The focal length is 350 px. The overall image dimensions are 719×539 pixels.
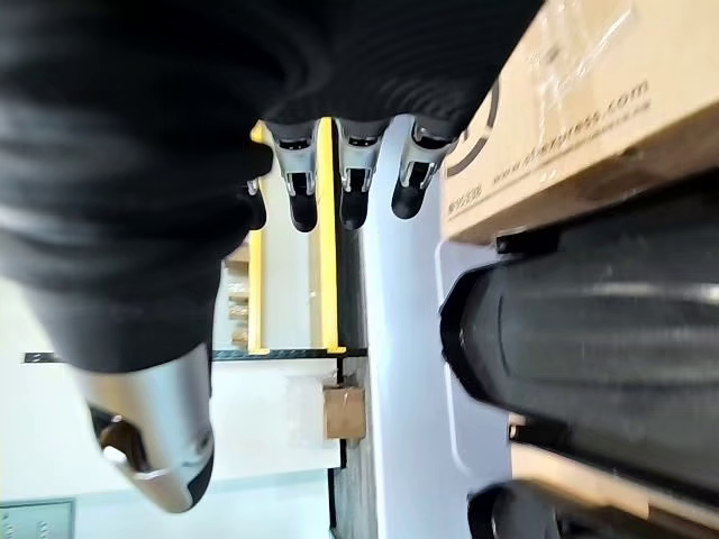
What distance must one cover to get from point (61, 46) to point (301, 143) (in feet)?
0.315

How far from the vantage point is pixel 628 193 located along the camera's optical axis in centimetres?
22.4

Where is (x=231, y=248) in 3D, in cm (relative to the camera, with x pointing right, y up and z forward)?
(-2.1, 0.7, 6.7)

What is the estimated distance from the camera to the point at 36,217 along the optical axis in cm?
5.0

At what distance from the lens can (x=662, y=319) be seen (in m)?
0.193

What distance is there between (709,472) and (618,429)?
0.045 metres

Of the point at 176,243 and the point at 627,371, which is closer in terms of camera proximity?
the point at 176,243

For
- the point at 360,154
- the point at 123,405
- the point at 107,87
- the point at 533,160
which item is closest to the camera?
the point at 107,87

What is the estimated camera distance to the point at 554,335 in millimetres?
255

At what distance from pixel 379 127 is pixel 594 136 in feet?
0.515

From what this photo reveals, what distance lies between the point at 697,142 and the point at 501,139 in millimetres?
121

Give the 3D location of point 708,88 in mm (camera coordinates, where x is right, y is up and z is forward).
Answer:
(161, 87, 152)

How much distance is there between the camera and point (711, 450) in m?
0.170

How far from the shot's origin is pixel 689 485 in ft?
0.579

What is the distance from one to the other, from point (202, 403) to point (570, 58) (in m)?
0.279

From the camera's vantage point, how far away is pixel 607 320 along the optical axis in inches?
8.72

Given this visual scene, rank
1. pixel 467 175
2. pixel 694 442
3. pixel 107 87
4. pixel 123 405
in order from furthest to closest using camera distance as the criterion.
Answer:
pixel 467 175
pixel 694 442
pixel 123 405
pixel 107 87

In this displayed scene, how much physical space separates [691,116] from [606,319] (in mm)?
116

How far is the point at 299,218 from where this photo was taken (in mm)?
175

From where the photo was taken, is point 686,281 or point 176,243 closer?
point 176,243

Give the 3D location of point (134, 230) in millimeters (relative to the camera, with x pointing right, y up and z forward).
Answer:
(-31, 8, 53)

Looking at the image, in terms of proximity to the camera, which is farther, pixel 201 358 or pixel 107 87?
pixel 201 358

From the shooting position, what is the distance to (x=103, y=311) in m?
0.059
